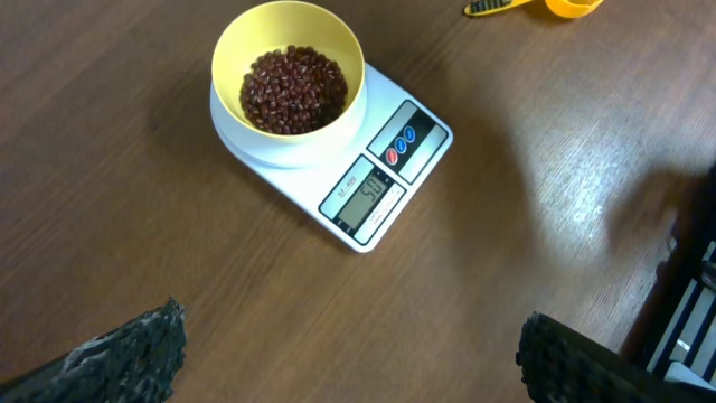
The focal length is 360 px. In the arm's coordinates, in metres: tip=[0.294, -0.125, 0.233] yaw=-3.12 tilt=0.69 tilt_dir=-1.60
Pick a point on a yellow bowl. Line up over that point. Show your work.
Yellow bowl: at (280, 24)
Going straight down, the gripper lands at: (345, 300)
Error right in the image ≈ -0.061 m
Error up in the image ≈ 0.233 m
Image right, in the arm's axes = (cos(yaw), sin(yaw)) = (cos(-3.12), sin(-3.12)) = (-1.000, -0.022)
Image up, in the arm's axes = (-sin(yaw), cos(yaw)) = (0.022, -1.000)
Move = error right · image right + error up · image up = -0.061 · (-1.000, -0.022) + 0.233 · (0.022, -1.000) = (0.066, -0.232) m
New position = tip + move = (0.294, -0.125) + (0.066, -0.232) = (0.360, -0.357) m
Length of the move = √(0.066² + (-0.232)²) = 0.241 m
Lined up before the move (within 0.02 m)? 0.241 ≥ 0.02, so no
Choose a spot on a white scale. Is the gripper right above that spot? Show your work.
White scale: at (351, 183)
Going straight down, the gripper lands at: (345, 300)
Error right in the image ≈ 0.004 m
Error up in the image ≈ 0.106 m
Image right, in the arm's axes = (cos(yaw), sin(yaw)) = (cos(-3.12), sin(-3.12)) = (-1.000, -0.022)
Image up, in the arm's axes = (-sin(yaw), cos(yaw)) = (0.022, -1.000)
Move = error right · image right + error up · image up = 0.004 · (-1.000, -0.022) + 0.106 · (0.022, -1.000) = (-0.002, -0.106) m
New position = tip + move = (0.294, -0.125) + (-0.002, -0.106) = (0.292, -0.231) m
Length of the move = √((-0.002)² + (-0.106)²) = 0.106 m
Lined up (within 0.02 m)? 0.106 ≥ 0.02, so no
